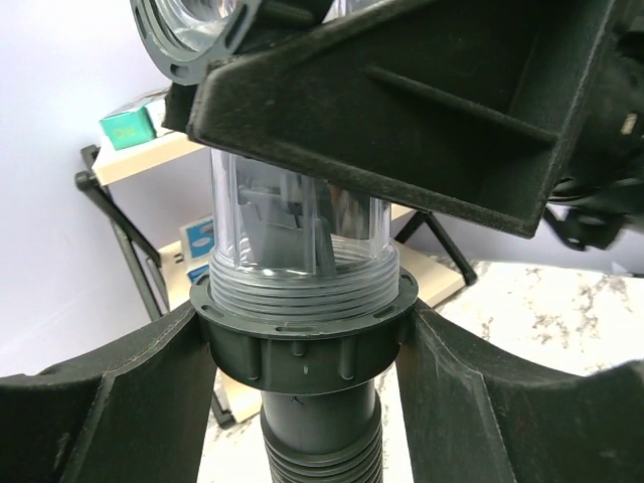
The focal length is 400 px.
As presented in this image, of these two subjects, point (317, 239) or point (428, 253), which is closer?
point (317, 239)

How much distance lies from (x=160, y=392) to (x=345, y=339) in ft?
0.144

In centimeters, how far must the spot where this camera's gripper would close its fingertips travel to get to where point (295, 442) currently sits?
5.1

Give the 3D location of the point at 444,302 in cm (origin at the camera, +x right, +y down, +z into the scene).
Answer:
(22.1, 10.4, 72.8)

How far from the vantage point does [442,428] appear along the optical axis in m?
0.082

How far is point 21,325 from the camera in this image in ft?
1.863

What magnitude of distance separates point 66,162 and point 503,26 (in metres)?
0.668

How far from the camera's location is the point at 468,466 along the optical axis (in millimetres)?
71

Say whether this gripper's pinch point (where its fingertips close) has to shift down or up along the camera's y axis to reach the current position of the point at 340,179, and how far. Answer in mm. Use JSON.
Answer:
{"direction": "up", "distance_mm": 33}

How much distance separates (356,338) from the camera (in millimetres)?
99

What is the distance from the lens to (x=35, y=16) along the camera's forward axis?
542 mm

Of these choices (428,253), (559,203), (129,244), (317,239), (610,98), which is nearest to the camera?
(317,239)

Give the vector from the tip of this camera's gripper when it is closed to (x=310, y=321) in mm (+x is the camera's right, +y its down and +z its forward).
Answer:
(3, 0, -53)

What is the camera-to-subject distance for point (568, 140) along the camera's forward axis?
0.091 meters

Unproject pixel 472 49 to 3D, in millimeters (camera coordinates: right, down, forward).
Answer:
(33, -44, 88)

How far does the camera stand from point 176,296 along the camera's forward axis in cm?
55.1

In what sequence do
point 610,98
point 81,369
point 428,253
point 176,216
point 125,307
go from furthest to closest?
point 428,253, point 176,216, point 125,307, point 610,98, point 81,369

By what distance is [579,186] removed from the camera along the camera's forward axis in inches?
5.80

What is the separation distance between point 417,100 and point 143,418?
0.088 metres

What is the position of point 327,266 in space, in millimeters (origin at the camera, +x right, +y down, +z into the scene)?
(1, 5, 96)

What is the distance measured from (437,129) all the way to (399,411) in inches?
21.66

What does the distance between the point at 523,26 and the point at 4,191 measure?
0.666 meters

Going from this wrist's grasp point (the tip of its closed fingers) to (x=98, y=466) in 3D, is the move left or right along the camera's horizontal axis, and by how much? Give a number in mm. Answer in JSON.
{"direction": "left", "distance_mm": 32}

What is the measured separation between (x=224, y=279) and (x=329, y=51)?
5.9 cm

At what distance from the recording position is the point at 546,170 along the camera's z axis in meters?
0.091

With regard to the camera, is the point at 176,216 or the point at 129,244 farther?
the point at 176,216

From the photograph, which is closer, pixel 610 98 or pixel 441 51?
pixel 441 51
